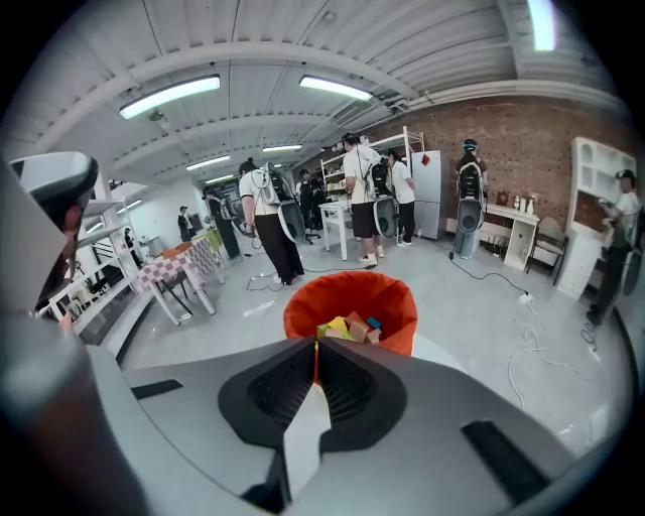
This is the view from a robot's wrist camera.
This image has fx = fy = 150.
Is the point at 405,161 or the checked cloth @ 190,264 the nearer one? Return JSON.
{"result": "checked cloth @ 190,264"}

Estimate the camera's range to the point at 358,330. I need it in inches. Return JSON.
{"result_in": 10.2}

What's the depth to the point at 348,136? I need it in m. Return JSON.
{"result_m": 1.355}

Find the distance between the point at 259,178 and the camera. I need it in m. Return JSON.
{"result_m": 1.278}

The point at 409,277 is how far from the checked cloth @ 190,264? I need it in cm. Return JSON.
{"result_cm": 220.9}

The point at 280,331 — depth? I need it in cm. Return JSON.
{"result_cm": 118.0}

